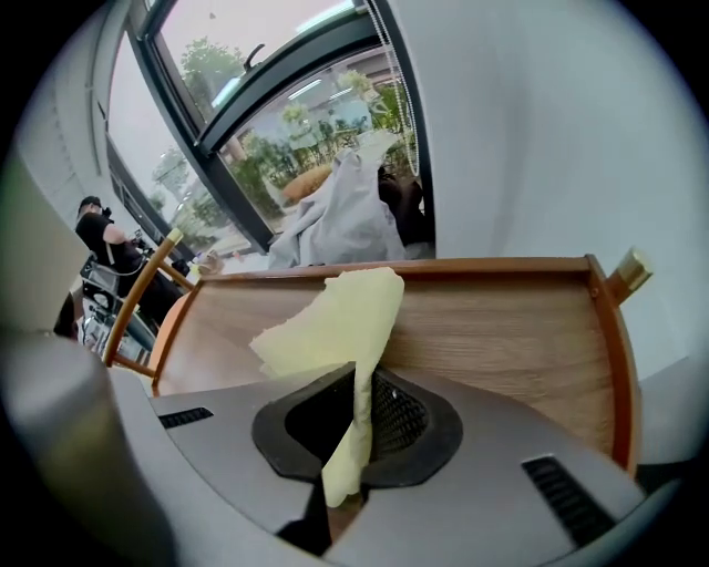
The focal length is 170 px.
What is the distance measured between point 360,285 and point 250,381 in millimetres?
145

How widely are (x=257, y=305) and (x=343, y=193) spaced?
0.257 metres

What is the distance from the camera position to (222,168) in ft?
1.946

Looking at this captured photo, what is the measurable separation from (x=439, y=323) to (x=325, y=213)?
0.309 meters

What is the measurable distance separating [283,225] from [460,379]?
3.726 feet

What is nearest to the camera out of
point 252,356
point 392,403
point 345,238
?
point 392,403

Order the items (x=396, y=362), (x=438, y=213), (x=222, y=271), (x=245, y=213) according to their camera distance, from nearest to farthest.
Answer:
1. (x=396, y=362)
2. (x=438, y=213)
3. (x=245, y=213)
4. (x=222, y=271)

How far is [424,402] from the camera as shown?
6.2 centimetres

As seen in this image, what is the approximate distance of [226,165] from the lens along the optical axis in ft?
1.992

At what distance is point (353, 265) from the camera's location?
152mm

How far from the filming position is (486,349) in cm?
8.6

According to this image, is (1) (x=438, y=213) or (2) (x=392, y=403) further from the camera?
(1) (x=438, y=213)

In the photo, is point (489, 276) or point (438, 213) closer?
point (489, 276)

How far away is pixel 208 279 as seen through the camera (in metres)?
0.292

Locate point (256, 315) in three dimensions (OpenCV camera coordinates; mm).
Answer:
(-127, 41, 182)

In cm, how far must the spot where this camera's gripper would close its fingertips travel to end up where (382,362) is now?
2.2

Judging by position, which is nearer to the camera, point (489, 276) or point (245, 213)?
point (489, 276)

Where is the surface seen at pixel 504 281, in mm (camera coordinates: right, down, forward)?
(107, 0, 102)

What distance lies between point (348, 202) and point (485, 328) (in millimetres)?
307

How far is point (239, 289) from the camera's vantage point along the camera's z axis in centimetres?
22.9

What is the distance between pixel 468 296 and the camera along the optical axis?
11.0 cm

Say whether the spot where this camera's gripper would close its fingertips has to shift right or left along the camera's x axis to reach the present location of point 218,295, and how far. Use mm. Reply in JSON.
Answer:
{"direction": "left", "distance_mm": 254}

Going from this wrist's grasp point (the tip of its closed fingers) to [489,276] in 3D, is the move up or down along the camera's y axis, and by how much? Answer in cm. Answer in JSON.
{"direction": "up", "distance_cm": 5.7}

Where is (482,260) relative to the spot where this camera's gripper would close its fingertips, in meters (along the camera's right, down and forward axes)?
(0.097, -0.069, 0.001)

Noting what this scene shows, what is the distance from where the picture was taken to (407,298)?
127mm

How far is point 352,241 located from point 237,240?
133.8 centimetres

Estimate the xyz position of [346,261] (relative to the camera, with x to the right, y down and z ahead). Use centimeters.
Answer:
(-3.1, -4.2, 34.9)
